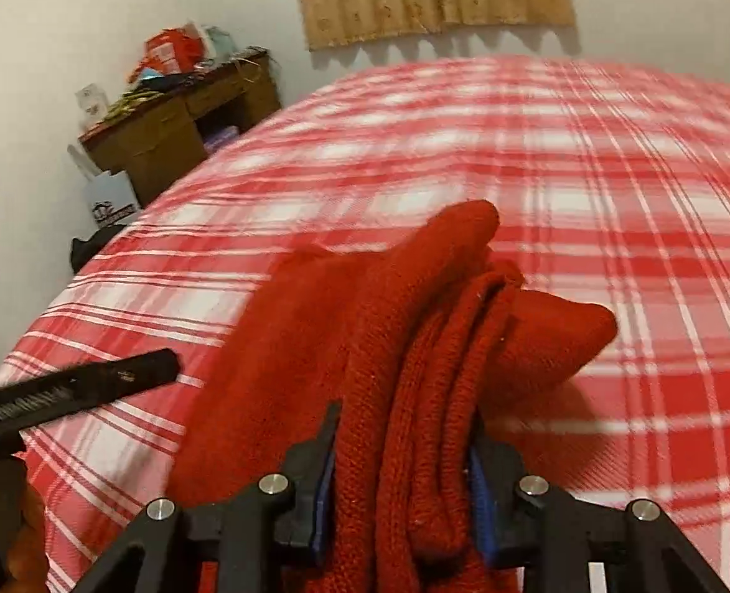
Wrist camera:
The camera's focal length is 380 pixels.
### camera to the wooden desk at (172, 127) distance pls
Roughly 156.2 cm.

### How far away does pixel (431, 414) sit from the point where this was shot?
Roughly 9.4 cm from the viewpoint.

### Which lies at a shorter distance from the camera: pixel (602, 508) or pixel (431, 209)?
Pretty sure it's pixel (602, 508).

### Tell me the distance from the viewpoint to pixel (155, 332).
The camera is 33.2 cm from pixel (155, 332).

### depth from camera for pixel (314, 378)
Looks like 15.0 cm.

